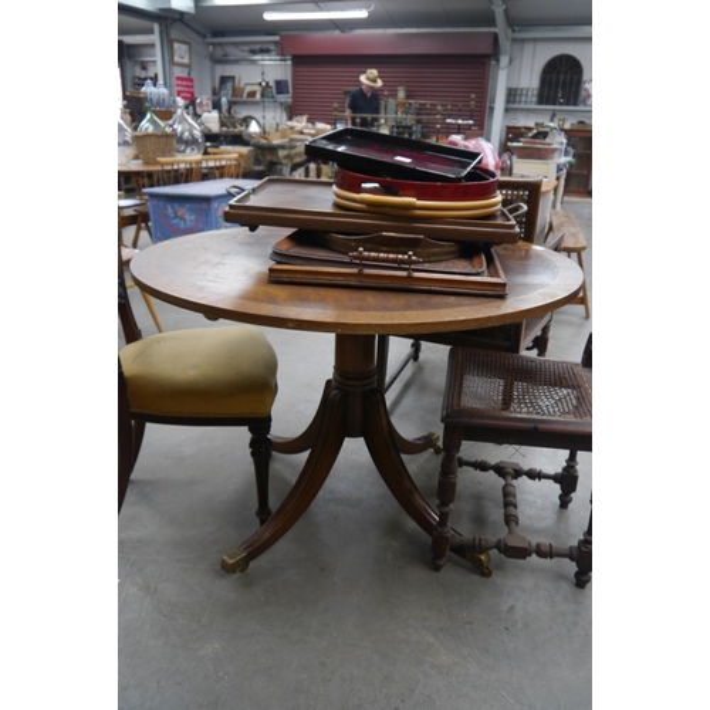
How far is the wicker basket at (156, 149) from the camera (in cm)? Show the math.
Endpoints: (133, 146), (176, 146)
Real size ≈ 29.7 cm
Size in pixels = 176 - 133 = 43 px
Focal length ≈ 540 px
Depth = focal length * real size / size in pixels = 540 * 29.7 / 43 = 373.0 cm
